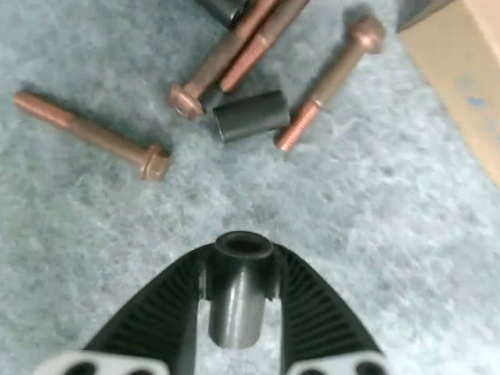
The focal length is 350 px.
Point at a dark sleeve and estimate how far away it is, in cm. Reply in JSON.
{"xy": [236, 313], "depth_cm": 11.4}
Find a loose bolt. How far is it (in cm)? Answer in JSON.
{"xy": [94, 133], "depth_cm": 16.2}
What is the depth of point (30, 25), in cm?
15.8
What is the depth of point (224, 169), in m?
0.179
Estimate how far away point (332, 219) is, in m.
0.190
